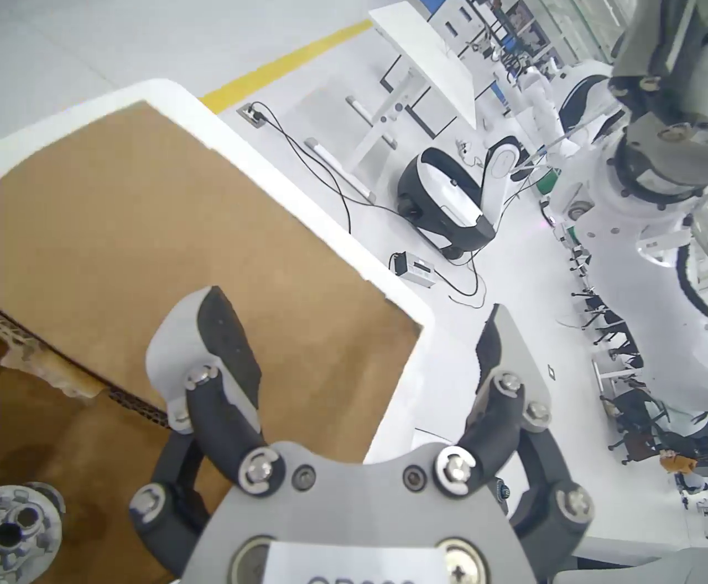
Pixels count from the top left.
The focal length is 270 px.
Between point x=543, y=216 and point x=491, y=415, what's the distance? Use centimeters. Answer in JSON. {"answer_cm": 529.8}
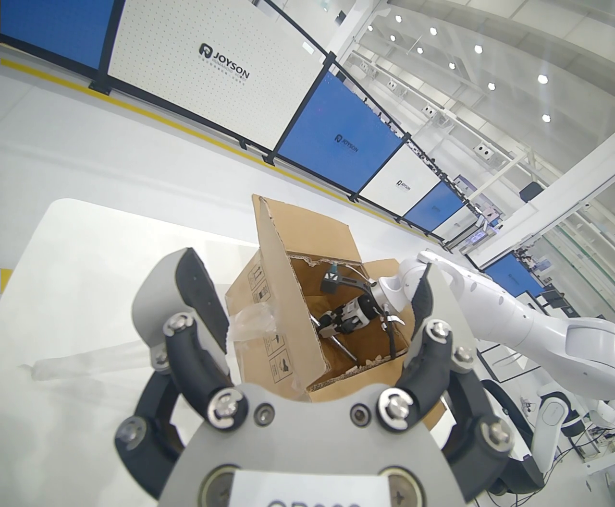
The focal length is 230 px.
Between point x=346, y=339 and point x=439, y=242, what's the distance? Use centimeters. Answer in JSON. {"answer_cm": 531.5}
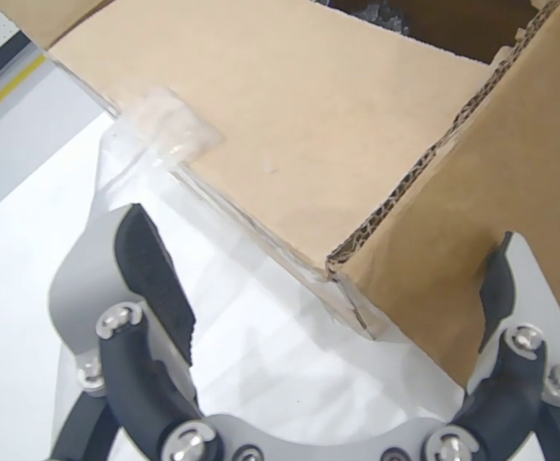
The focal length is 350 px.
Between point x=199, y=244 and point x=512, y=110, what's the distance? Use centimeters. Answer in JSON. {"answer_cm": 26.9}
